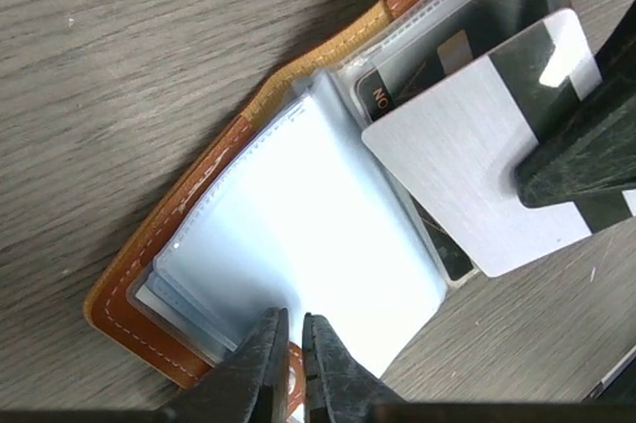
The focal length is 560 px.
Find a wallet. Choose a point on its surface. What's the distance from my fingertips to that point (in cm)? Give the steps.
Where the fingertips would meet: at (292, 324), depth ≈ 14.9 cm
Wallet: at (299, 224), depth ≈ 14.5 cm
Forward = object depth - fingertip depth = 14.5 - 14.9 = -0.4 cm
Right of the fingertips ≈ 0.2 cm
Down from the fingertips ≈ -2.6 cm
Straight-line distance = √(forward² + right² + down²) = √((-0.4)² + 0.2² + (-2.6)²) = 2.6 cm
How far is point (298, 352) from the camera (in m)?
0.158
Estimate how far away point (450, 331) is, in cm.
22.2
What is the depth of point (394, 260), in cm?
16.9
